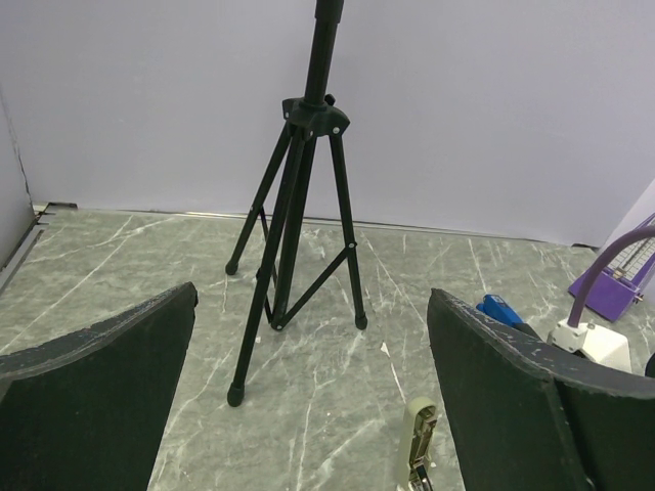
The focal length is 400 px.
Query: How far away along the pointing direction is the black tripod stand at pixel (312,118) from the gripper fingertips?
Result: 24.0 cm
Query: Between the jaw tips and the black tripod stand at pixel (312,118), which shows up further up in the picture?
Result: the black tripod stand at pixel (312,118)
